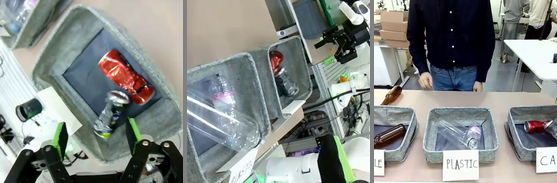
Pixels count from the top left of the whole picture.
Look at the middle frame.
Depth reading at pixel x=241, y=12?
Answer: Approx. 1.002m.
please estimate depth for pixel x=218, y=172
Answer: Approx. 0.578m.
What's the depth of pixel x=289, y=67 in this frame?
Answer: Approx. 1.112m.
How far is pixel x=272, y=40 from me, looking through this camera?
Answer: Approx. 1.137m.
Please report the distance between the lens and pixel x=306, y=90.
Answer: Approx. 1.132m.
Which is nearest the camera out of pixel x=238, y=15 and pixel x=362, y=12?
Answer: Pixel x=362, y=12.
What's the straight distance from pixel x=272, y=40 over to pixel x=218, y=172?
Answer: Approx. 0.697m.
How far is pixel x=362, y=12 from pixel x=238, y=15?
Answer: Approx. 0.448m.
